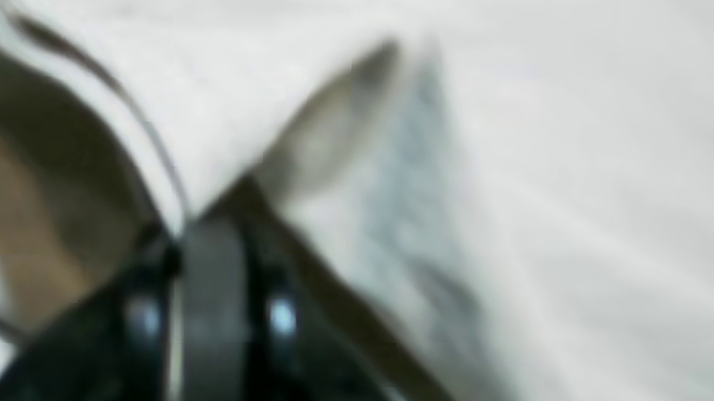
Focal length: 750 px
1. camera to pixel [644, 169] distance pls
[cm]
22
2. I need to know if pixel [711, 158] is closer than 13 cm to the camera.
No.
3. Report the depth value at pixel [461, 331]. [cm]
18
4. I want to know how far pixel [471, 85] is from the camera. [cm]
22
